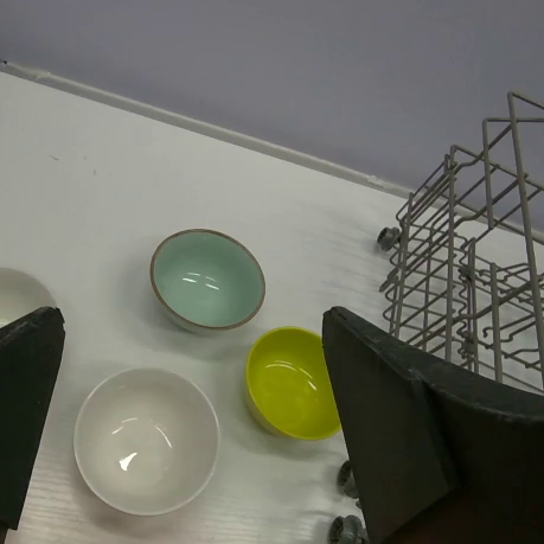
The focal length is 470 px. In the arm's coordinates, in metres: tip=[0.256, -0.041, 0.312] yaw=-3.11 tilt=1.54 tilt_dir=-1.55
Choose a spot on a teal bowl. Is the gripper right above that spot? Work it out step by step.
Teal bowl: pixel (206, 277)
Where the gripper would land: (110, 495)
Gap right in the picture ≈ 0.077 m
Gap up in the picture ≈ 0.223 m
Picture right, in the arm's axes = (cos(yaw), sin(yaw)) = (cos(-3.11), sin(-3.11)) = (-1.000, -0.032)
Picture up, in the arm's axes = (-sin(yaw), cos(yaw)) = (0.032, -1.000)
Move = gap right × picture right + gap up × picture up = 0.077 × (-1.000, -0.032) + 0.223 × (0.032, -1.000) = (-0.070, -0.225) m
Goal = tip + move = (0.256, -0.041) + (-0.070, -0.225) = (0.186, -0.266) m
Distance to move = √((-0.070)² + (-0.225)²) = 0.236 m
Lined up (within 0.02 m)? 0.236 ≥ 0.02, so no
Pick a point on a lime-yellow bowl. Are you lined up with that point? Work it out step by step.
Lime-yellow bowl: pixel (292, 401)
Where the gripper would land: (110, 495)
Gap right in the picture ≈ 0.174 m
Gap up in the picture ≈ 0.101 m
Picture right, in the arm's axes = (cos(yaw), sin(yaw)) = (cos(-3.11), sin(-3.11)) = (-1.000, -0.032)
Picture up, in the arm's axes = (-sin(yaw), cos(yaw)) = (0.032, -1.000)
Move = gap right × picture right + gap up × picture up = 0.174 × (-1.000, -0.032) + 0.101 × (0.032, -1.000) = (-0.171, -0.107) m
Goal = tip + move = (0.256, -0.041) + (-0.171, -0.107) = (0.085, -0.148) m
Distance to move = √((-0.171)² + (-0.107)²) = 0.202 m
Lined up (within 0.02 m)? 0.202 ≥ 0.02, so no
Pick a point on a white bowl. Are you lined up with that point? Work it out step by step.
White bowl: pixel (146, 430)
Where the gripper would land: (110, 495)
Gap right in the picture ≈ 0.028 m
Gap up in the picture ≈ 0.061 m
Picture right, in the arm's axes = (cos(yaw), sin(yaw)) = (cos(-3.11), sin(-3.11)) = (-1.000, -0.032)
Picture up, in the arm's axes = (-sin(yaw), cos(yaw)) = (0.032, -1.000)
Move = gap right × picture right + gap up × picture up = 0.028 × (-1.000, -0.032) + 0.061 × (0.032, -1.000) = (-0.026, -0.062) m
Goal = tip + move = (0.256, -0.041) + (-0.026, -0.062) = (0.230, -0.103) m
Distance to move = √((-0.026)² + (-0.062)²) = 0.067 m
Lined up (within 0.02 m)? 0.067 ≥ 0.02, so no
